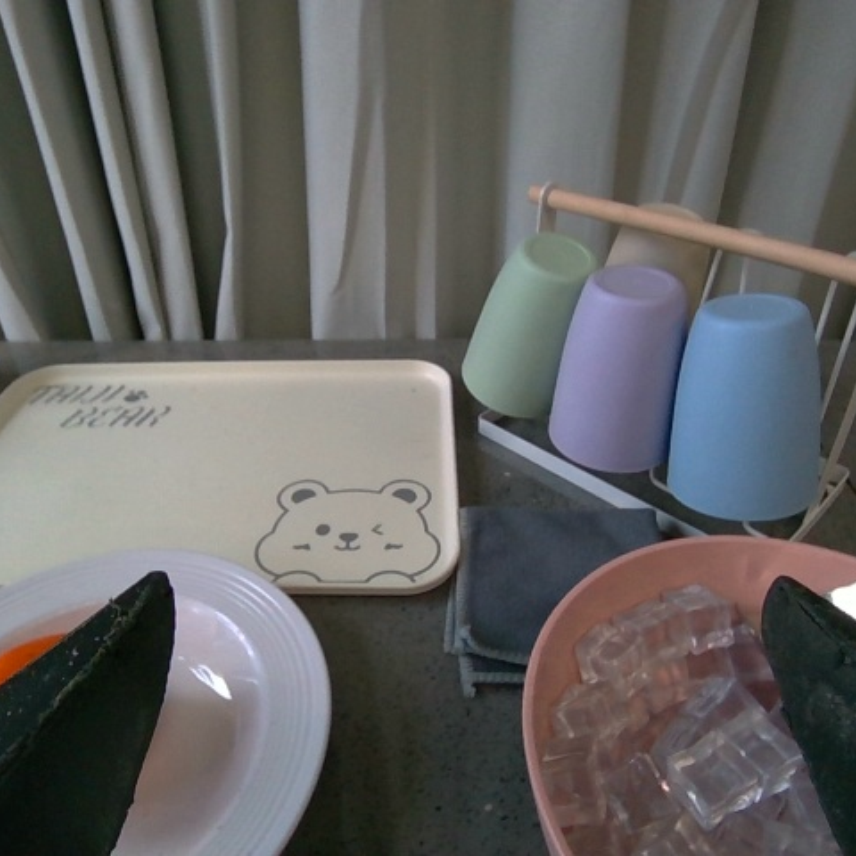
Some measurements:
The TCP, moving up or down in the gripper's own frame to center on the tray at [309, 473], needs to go 21.1 cm down.
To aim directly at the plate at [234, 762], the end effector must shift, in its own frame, down.
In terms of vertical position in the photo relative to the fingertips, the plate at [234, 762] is further down.
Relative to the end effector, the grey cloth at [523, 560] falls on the right.
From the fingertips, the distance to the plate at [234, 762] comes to 26.8 cm.
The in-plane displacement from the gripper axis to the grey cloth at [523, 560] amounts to 5.8 cm right and 20.3 cm down.
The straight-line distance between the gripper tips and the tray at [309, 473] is 42.2 cm.
